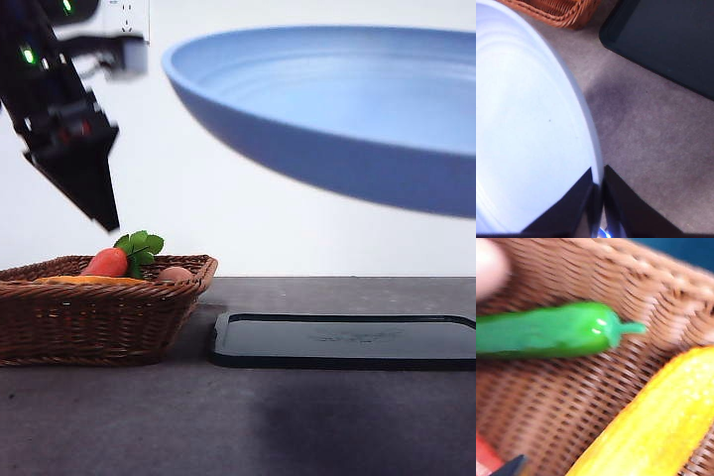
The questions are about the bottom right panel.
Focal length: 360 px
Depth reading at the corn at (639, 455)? 180 millimetres
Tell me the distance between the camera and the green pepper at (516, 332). 228 millimetres
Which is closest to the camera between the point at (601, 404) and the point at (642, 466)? the point at (642, 466)
